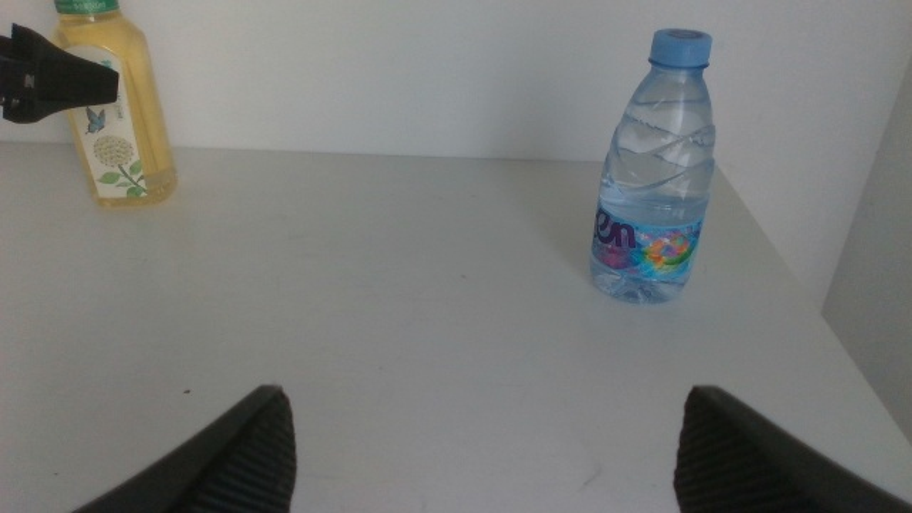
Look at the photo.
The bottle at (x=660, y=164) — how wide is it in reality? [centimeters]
6.3 centimeters or so.
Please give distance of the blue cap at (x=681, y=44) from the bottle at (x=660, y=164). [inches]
It comes to 2.7 inches.
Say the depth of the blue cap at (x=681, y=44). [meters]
0.344 meters from the camera.
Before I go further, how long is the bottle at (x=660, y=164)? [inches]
I'd say 6.7 inches.
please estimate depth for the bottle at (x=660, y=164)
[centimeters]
The camera is 37.9 centimeters from the bottle at (x=660, y=164).
